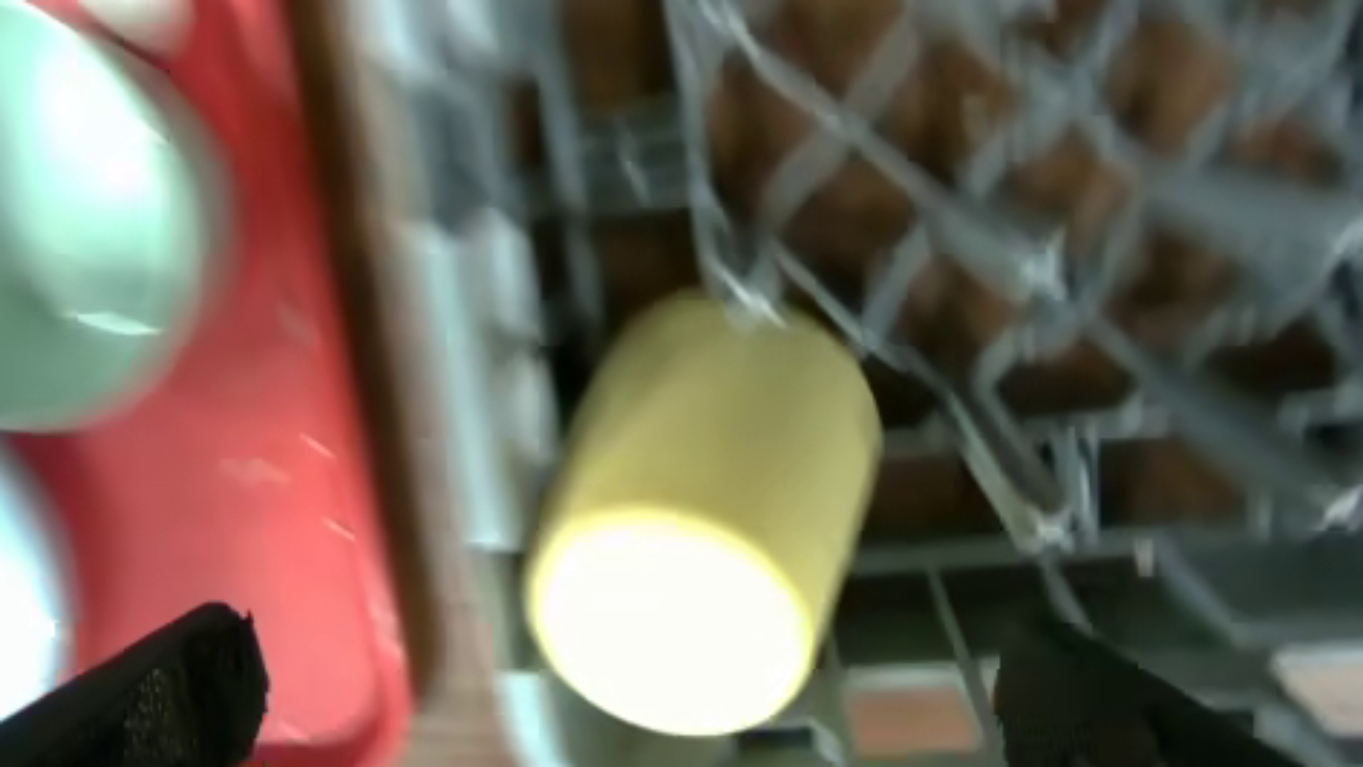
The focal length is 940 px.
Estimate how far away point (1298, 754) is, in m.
0.189
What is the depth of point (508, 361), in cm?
19.4
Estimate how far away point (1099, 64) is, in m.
0.238
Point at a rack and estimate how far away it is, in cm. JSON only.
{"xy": [571, 759], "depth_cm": 20.3}
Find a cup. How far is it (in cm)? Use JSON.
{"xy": [701, 511], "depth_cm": 17.8}
